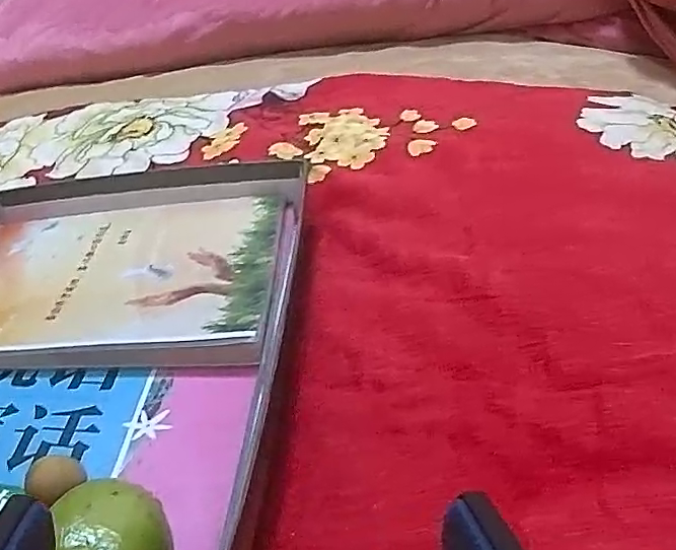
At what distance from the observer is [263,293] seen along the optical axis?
28.8cm

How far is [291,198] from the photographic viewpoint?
14.53 inches

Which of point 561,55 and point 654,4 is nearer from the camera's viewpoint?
point 654,4

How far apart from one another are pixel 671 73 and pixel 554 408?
0.50 m

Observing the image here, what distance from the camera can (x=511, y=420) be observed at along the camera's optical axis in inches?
8.84

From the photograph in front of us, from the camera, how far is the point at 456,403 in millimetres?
234

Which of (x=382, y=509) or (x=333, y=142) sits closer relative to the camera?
(x=382, y=509)

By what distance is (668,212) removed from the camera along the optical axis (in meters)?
0.31

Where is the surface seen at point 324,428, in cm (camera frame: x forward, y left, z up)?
(23.1, 0.4, -5.8)

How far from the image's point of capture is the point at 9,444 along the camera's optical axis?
0.23 meters

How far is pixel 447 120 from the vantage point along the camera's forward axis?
0.42 m

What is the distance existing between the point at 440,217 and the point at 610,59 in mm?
411

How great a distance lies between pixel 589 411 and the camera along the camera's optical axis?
22.2 centimetres

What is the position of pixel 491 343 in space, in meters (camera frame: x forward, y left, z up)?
(0.257, -0.065, -0.028)

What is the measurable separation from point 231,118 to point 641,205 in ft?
1.02

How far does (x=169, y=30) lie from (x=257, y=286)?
1.697 ft

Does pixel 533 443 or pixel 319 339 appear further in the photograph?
pixel 319 339

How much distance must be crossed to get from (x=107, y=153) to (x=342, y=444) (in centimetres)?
34.8

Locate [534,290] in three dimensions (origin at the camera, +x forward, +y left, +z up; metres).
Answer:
(0.277, -0.091, -0.006)

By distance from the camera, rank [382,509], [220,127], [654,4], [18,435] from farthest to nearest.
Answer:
[654,4]
[220,127]
[18,435]
[382,509]

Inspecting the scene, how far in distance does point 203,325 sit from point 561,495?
0.17 m

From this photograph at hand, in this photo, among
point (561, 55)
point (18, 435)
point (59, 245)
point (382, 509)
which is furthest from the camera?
point (561, 55)

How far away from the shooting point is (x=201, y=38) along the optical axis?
683 mm
